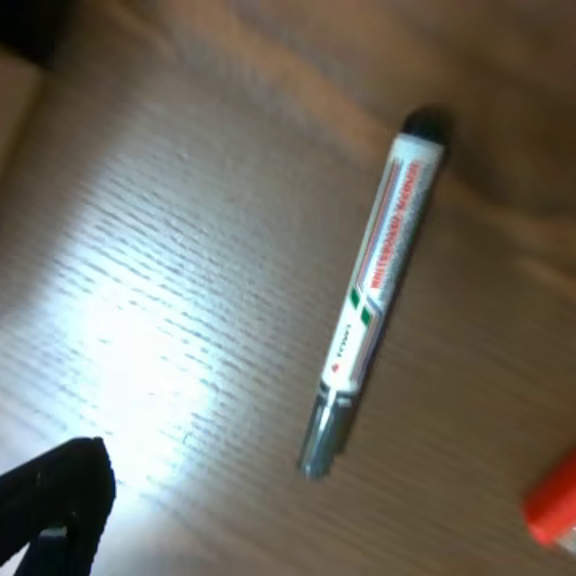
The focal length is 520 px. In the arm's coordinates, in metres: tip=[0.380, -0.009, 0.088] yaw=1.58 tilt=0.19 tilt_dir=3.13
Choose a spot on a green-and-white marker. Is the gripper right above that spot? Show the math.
Green-and-white marker: pixel (420, 144)
Where the gripper would land: (357, 324)
Error right in the image ≈ 0.020 m
Error up in the image ≈ 0.061 m
Image right, in the arm's axes = (cos(yaw), sin(yaw)) = (cos(1.58), sin(1.58)) = (-0.009, 1.000)
Image up, in the arm's axes = (-sin(yaw), cos(yaw)) = (-1.000, -0.009)
Move = error right * image right + error up * image up = 0.020 * (-0.009, 1.000) + 0.061 * (-1.000, -0.009) = (-0.061, 0.019) m
Goal = tip + move = (0.380, -0.009) + (-0.061, 0.019) = (0.319, 0.010) m
Distance to move = sqrt((-0.061)^2 + 0.019^2) = 0.064 m
Lined up (within 0.02 m)? 0.064 >= 0.02, so no
